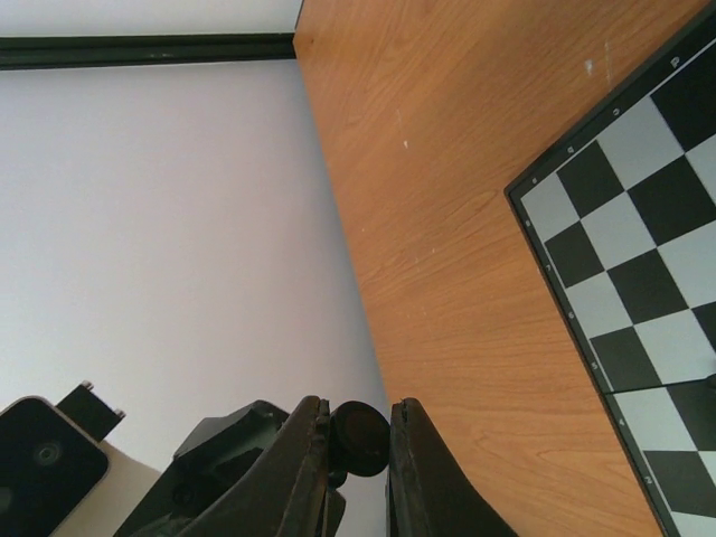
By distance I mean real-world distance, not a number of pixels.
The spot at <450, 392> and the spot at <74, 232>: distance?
512 mm
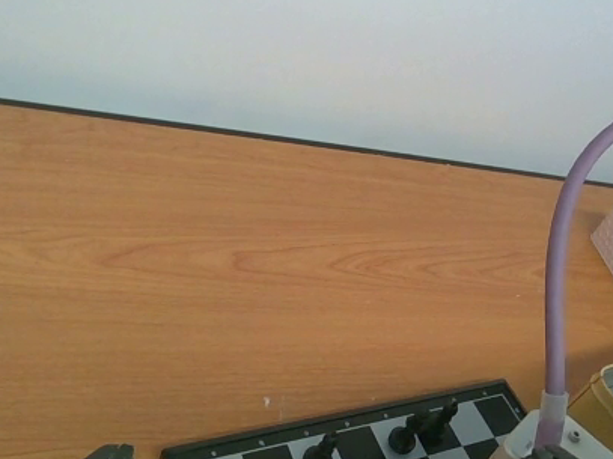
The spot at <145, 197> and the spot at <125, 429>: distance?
233 mm
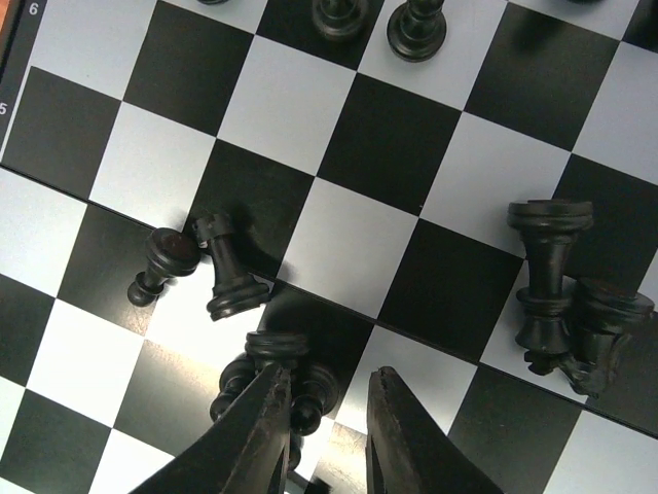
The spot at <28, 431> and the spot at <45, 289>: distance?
47 mm
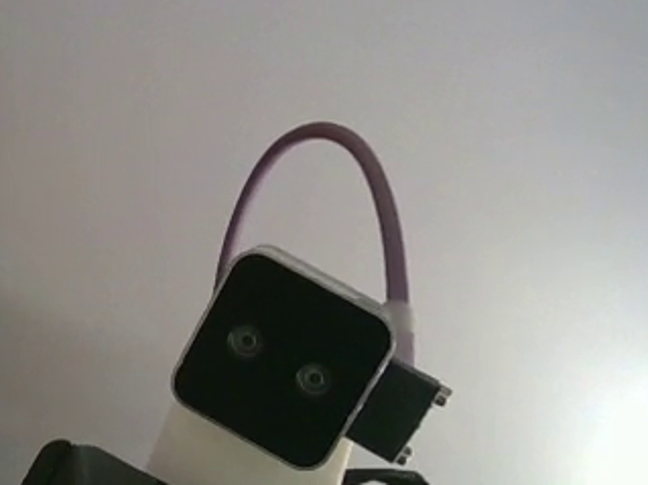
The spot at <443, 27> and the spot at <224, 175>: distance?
254 mm
